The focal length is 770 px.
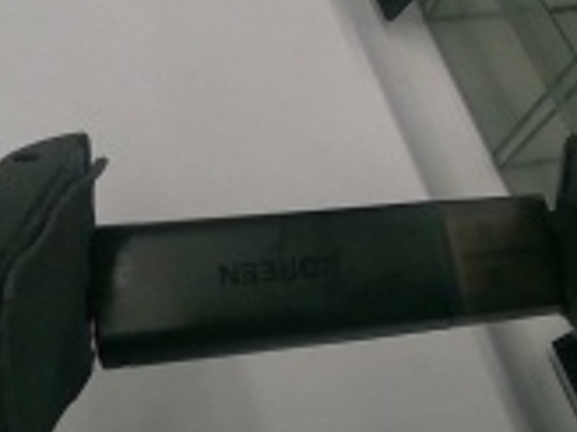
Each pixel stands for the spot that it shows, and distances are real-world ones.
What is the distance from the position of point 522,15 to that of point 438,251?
10.2cm

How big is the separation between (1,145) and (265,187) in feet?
0.193

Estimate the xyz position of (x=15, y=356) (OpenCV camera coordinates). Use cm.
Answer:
(-2.3, 1.2, 6.4)

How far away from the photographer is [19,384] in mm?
65

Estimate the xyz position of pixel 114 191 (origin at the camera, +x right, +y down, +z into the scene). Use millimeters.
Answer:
(-38, -5, 165)

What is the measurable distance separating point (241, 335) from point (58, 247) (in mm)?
22

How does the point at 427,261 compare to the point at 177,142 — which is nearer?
the point at 427,261

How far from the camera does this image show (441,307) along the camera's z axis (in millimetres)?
85

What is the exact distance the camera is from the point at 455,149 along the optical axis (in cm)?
19.3

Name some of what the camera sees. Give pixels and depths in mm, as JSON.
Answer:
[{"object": "dark flat bar", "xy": [314, 275], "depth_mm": 84}]

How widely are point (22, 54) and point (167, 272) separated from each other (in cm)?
11.4

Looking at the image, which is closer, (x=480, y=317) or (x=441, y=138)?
(x=480, y=317)

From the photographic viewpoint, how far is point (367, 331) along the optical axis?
0.279 feet

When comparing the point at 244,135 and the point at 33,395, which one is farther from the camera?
the point at 244,135

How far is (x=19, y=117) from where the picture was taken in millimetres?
167

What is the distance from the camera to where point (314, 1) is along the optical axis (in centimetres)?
20.5

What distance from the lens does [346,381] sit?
0.521 feet

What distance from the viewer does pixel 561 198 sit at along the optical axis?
89 mm
